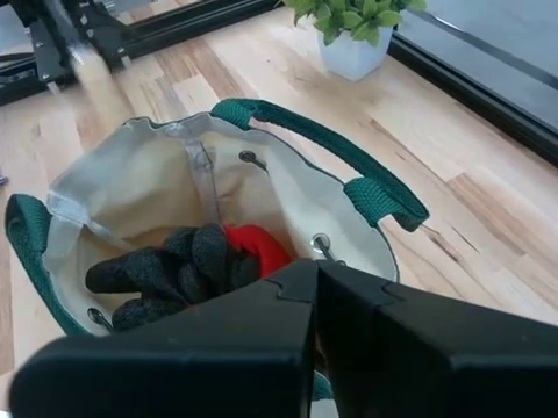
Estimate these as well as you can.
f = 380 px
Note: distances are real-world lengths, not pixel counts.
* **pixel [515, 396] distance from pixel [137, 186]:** 21.6 cm
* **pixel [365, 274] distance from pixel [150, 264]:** 13.2 cm
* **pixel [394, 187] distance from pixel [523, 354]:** 13.8 cm
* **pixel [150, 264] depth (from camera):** 18.7 cm
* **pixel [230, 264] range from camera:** 19.8 cm
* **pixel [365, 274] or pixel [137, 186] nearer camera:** pixel [365, 274]
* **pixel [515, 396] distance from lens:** 3.8 cm
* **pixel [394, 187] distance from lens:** 17.2 cm
